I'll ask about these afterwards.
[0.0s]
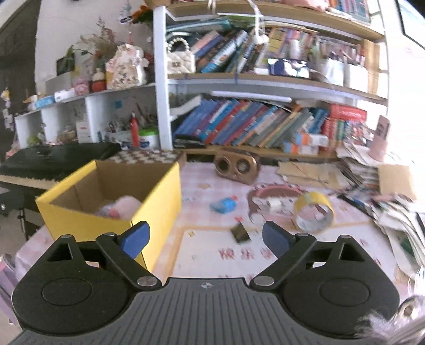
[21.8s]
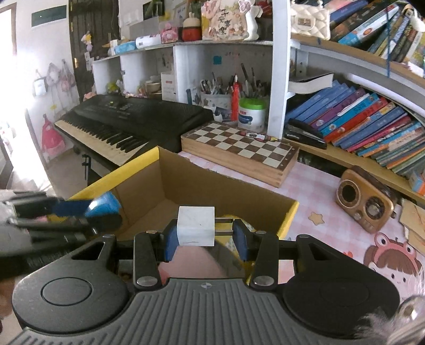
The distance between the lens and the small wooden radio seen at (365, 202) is 284 mm.
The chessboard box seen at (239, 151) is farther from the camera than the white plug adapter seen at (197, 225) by 320 mm.
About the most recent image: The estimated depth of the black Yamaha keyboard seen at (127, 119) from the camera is 669 mm.
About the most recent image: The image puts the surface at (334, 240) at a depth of 288 mm.
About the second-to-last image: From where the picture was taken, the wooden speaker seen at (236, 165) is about 576 mm away.
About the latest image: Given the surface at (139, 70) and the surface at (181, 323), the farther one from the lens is the surface at (139, 70).
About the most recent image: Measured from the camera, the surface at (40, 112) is 1620 mm away.
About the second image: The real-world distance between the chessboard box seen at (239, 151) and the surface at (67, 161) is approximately 2358 mm.
